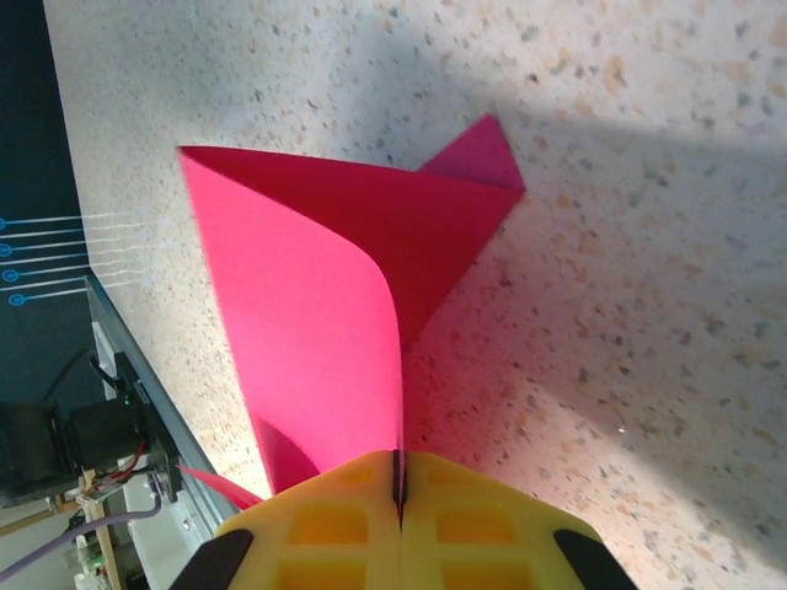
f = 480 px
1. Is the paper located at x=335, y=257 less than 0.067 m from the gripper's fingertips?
yes
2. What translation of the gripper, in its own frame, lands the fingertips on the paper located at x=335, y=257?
0.014 m left / 0.037 m up / 0.023 m forward
